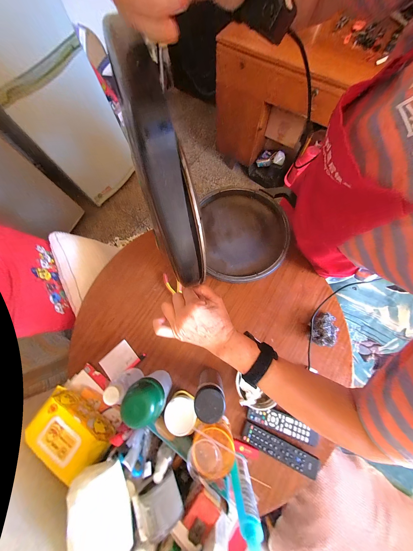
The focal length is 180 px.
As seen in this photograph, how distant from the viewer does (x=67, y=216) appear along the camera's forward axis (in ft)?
4.385

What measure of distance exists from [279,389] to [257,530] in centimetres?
26.4

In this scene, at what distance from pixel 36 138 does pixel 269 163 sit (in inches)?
60.80

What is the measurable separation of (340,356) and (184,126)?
2.089 metres

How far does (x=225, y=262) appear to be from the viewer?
22.43 inches

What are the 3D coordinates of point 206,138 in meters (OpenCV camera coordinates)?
(-0.001, -1.326, 1.700)

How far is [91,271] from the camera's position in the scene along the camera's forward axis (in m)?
0.719

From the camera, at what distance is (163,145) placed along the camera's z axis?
0.577ft

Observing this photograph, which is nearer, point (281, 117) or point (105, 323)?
point (105, 323)

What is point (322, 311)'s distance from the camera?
54.9cm

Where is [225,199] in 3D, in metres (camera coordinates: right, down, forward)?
(0.069, -0.271, 0.629)

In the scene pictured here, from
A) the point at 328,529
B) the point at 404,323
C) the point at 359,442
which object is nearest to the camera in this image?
the point at 359,442

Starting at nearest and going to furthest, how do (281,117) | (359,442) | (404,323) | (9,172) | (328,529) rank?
(359,442), (328,529), (404,323), (9,172), (281,117)

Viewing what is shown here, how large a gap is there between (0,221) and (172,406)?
1433 millimetres

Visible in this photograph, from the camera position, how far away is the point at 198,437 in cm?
41.2

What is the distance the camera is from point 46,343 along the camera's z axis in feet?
3.367

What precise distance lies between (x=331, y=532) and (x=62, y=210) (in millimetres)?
2005

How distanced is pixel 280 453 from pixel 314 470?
8.2 centimetres

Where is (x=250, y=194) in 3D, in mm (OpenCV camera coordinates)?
(156, -286, 623)

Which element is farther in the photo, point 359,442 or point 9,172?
point 9,172

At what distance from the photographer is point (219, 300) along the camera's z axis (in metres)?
0.312

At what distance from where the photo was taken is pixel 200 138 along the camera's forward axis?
1702mm

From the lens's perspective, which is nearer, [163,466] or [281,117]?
[163,466]
